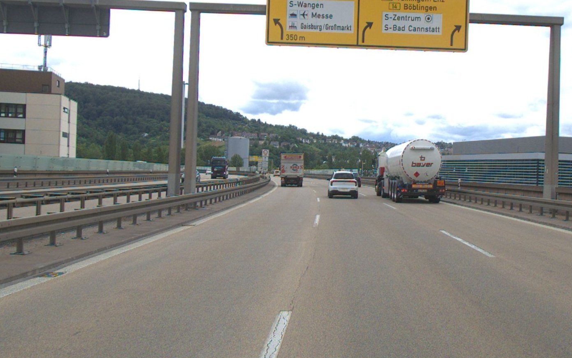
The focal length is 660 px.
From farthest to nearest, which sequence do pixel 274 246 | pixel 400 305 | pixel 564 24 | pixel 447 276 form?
pixel 564 24, pixel 274 246, pixel 447 276, pixel 400 305

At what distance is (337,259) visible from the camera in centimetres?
1197

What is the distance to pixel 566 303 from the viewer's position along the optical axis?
25.8 feet

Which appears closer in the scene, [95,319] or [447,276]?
[95,319]

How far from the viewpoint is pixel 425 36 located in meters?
26.0

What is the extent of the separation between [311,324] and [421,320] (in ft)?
3.81

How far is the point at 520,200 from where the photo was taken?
2602 cm

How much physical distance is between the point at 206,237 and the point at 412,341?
1028 centimetres

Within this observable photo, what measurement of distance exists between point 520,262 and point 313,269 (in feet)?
12.5

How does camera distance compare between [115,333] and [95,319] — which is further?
[95,319]

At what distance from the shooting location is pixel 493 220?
22.4 m

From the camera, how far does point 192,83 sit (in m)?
26.6

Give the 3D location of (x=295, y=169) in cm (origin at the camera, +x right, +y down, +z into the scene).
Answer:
(110, -94, 7234)

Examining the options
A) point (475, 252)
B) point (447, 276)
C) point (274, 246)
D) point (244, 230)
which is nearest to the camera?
point (447, 276)

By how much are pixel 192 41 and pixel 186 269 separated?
17.3 meters

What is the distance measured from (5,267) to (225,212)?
52.6ft

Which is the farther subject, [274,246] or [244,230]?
[244,230]

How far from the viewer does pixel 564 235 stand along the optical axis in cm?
1687

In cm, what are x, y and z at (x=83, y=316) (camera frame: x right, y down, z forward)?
(-214, 139, 724)

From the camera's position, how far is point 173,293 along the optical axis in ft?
28.3

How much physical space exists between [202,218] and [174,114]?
560 cm

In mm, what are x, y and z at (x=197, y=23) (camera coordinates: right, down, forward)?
(-3506, -5901, 26690)

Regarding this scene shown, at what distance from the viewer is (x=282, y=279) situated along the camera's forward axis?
9736 mm
